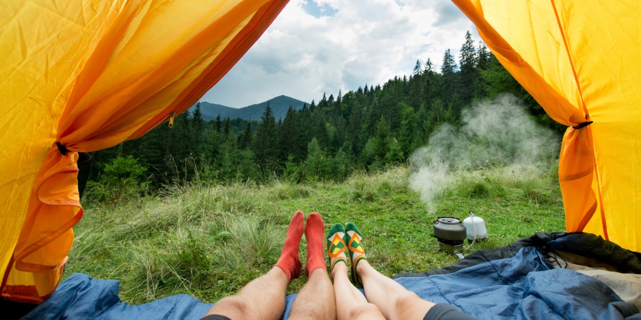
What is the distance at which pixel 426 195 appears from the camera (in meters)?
4.19

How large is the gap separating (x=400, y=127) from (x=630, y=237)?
31.5m

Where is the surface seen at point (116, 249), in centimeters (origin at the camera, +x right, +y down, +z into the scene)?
(-178, 79, 236)

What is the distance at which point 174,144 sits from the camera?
26297 mm

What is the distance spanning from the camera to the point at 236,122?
64.6 meters

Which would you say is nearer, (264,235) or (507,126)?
(264,235)

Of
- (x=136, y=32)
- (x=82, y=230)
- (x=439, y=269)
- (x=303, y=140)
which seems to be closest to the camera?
(x=136, y=32)

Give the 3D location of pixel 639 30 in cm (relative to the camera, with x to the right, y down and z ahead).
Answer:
(171, -69, 145)

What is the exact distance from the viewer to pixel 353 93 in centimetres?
6397

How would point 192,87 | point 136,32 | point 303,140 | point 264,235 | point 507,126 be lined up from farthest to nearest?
point 303,140 > point 507,126 > point 264,235 > point 192,87 > point 136,32

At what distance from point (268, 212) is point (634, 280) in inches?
114

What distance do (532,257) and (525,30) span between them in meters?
1.44

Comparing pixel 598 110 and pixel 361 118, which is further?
pixel 361 118

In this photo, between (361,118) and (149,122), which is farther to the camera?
(361,118)

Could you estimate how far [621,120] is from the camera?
151 centimetres

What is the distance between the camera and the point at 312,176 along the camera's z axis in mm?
6672

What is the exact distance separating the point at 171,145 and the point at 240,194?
2617 centimetres

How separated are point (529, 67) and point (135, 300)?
2568 mm

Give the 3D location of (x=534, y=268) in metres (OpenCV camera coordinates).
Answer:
(1.27, 0.65, 1.61)

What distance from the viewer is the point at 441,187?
14.8 feet

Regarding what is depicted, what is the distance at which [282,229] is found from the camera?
2.75 meters

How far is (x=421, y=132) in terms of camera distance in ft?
82.2

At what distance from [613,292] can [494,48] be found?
4.15ft
